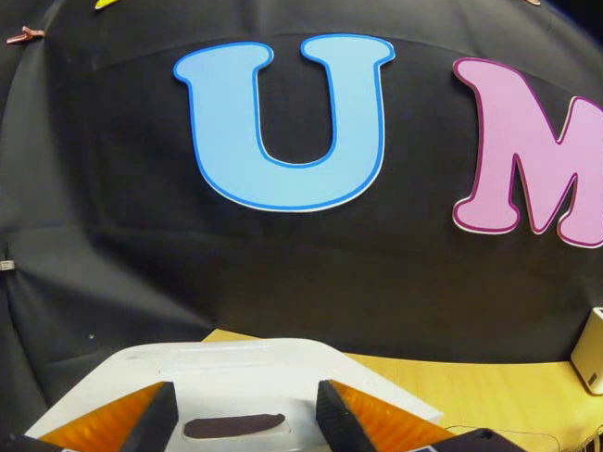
the point at (144, 161)-to-point at (132, 256) depth gap (inches):
3.1
measured depth of the point at (109, 80) (inches):
16.3
viewer distance to the point at (25, 384) (inches):
14.1
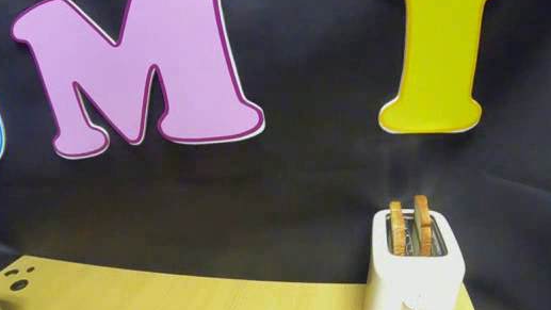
the point at (165, 22)-to-point at (213, 258) depth gap (inches):
7.6
measured depth of the toaster located at (410, 290) (inches):
13.6
viewer distance to the point at (470, 294) (inches):
19.7
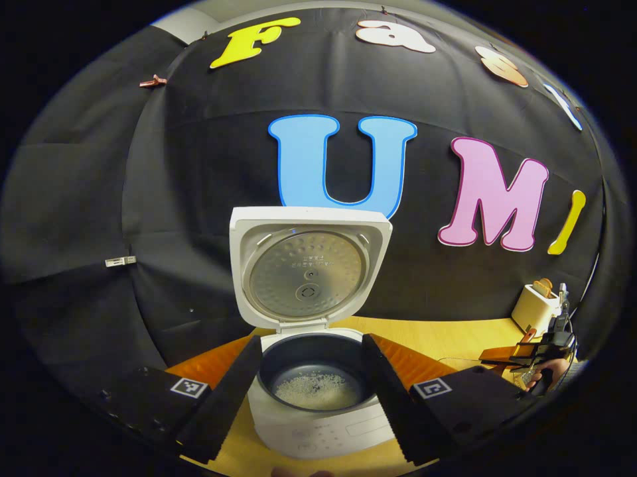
measured depth of the point at (314, 181) (inches):
18.3
viewer distance to the open rice cooker located at (313, 331) (inches):
15.1
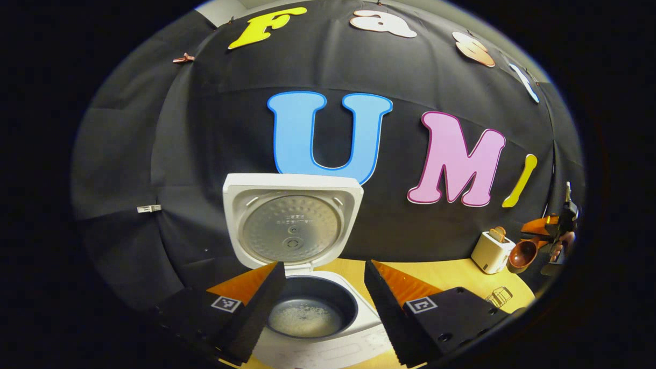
measured depth of the point at (325, 246) (inches):
13.9
viewer distance to the dark inner pot located at (311, 309) (inches):
12.5
